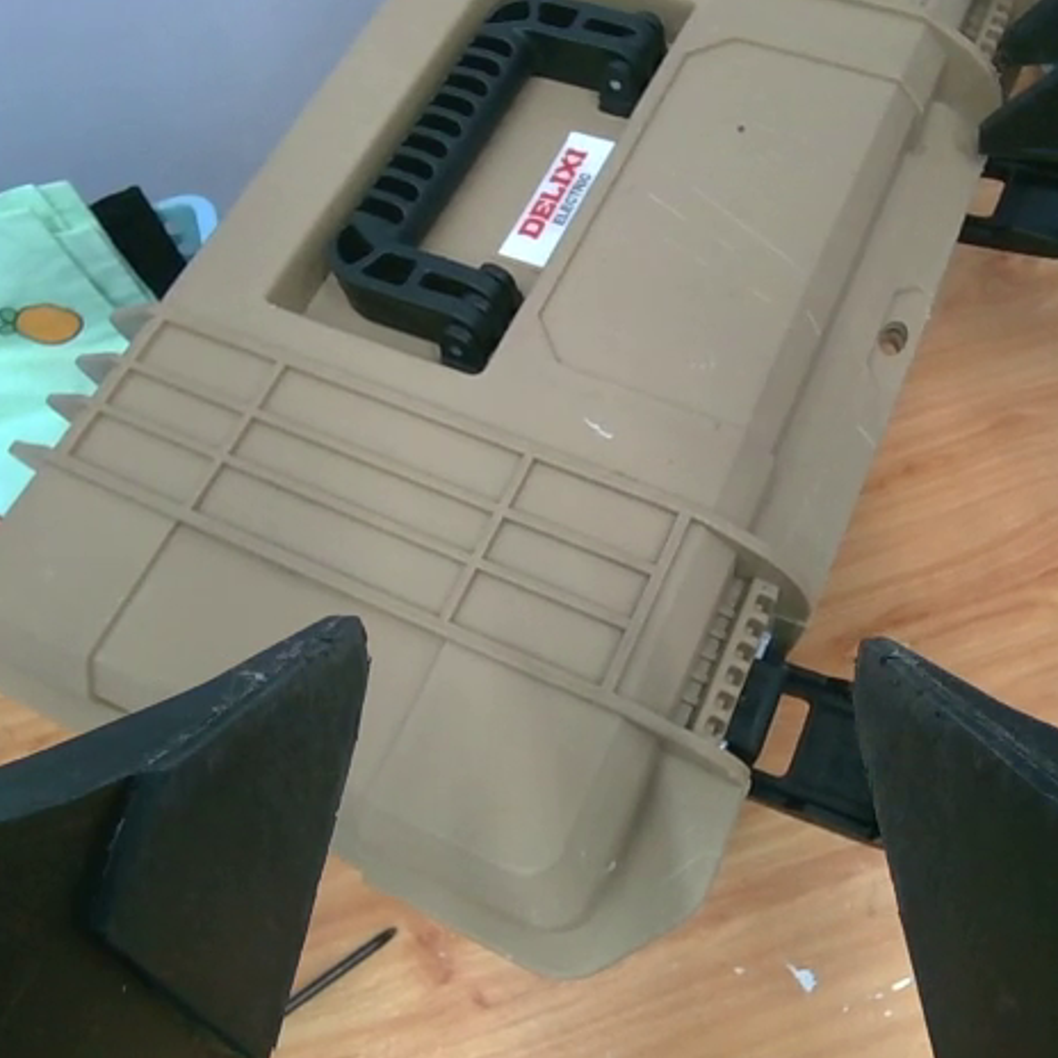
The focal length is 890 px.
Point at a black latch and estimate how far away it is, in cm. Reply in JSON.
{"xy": [826, 792], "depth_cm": 29.5}
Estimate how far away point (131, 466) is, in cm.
26.3
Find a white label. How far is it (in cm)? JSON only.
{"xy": [546, 217], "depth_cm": 30.7}
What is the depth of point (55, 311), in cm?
47.8
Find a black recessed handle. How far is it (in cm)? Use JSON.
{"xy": [591, 46], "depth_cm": 31.3}
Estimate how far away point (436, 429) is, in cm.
25.9
